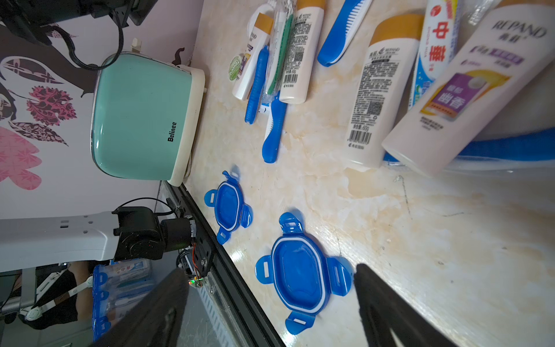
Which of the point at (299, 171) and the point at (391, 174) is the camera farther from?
point at (299, 171)
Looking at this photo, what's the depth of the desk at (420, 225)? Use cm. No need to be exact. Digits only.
16
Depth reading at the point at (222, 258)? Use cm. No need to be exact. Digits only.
37
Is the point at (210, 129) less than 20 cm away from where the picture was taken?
Nope.
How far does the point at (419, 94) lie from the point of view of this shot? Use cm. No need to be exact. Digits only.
16
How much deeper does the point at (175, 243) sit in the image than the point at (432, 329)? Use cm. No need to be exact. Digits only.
34
